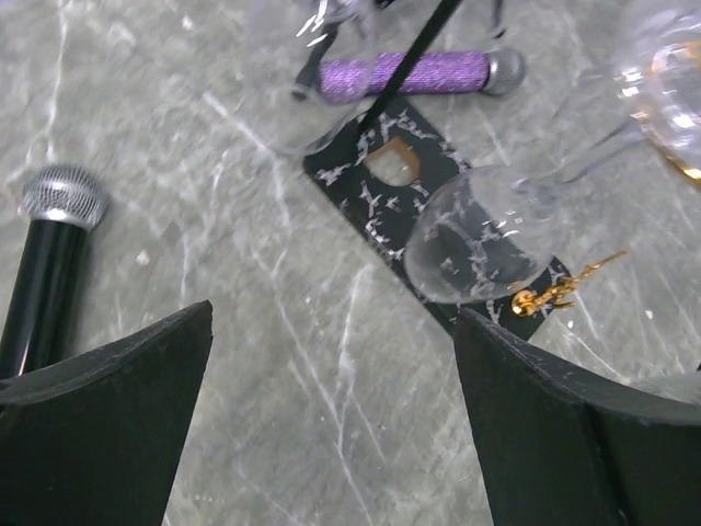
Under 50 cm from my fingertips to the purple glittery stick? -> Yep.
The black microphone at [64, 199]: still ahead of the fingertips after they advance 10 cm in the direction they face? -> Yep.
